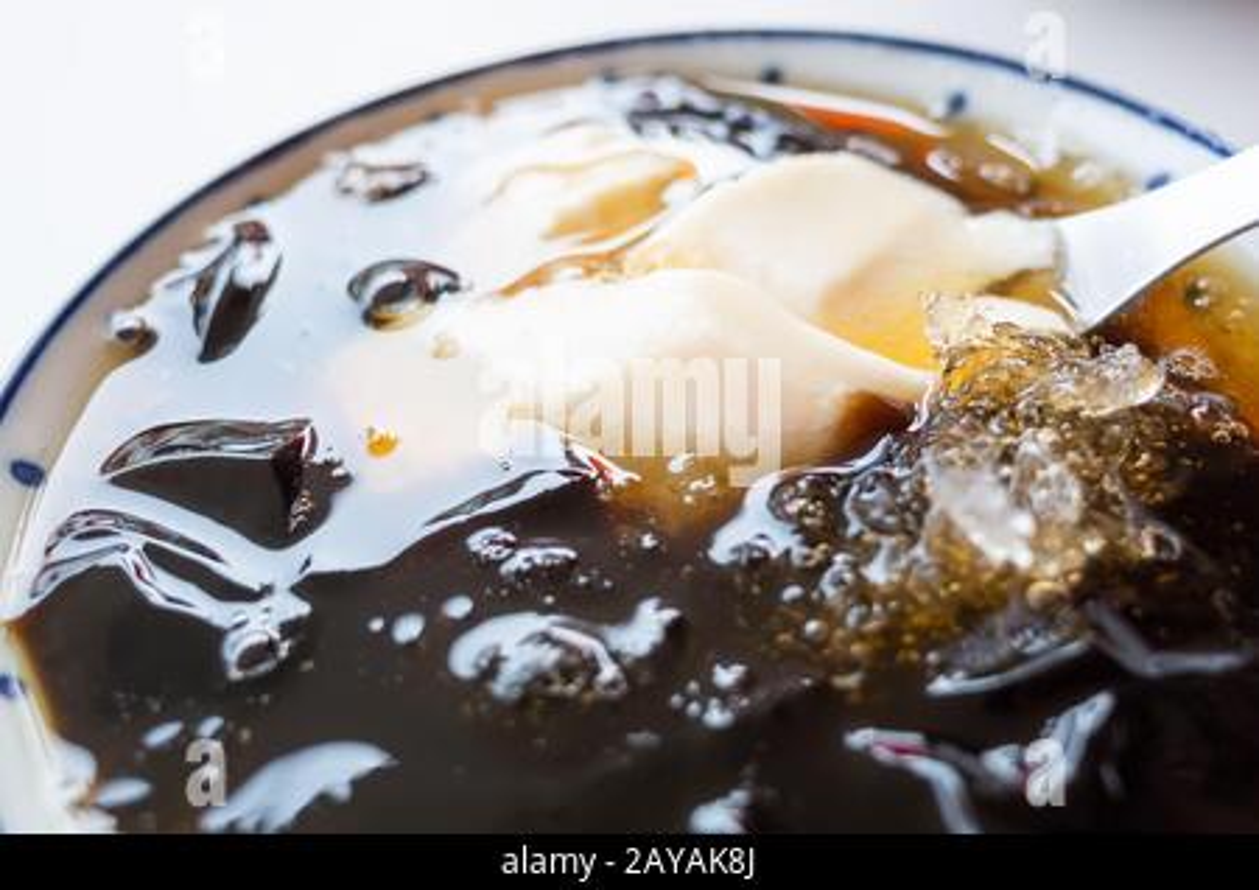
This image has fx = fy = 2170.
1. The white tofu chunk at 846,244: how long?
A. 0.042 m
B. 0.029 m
A
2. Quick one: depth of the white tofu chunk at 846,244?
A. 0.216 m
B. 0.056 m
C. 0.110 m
A
